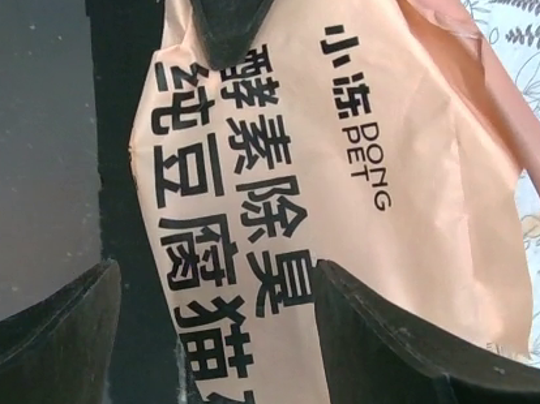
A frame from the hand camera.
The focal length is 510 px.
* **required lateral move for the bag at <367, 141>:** Right
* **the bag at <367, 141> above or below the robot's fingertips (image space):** Above
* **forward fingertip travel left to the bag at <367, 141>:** 0.054 m
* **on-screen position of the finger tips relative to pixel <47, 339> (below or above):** Above
